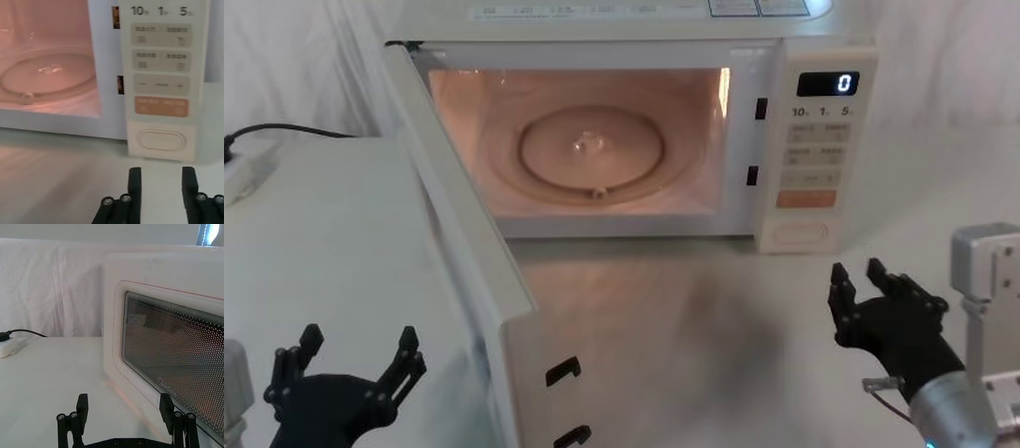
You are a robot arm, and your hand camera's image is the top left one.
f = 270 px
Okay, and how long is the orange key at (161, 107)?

The true length of the orange key at (161, 107), not its pixel size, is 2.3 in.

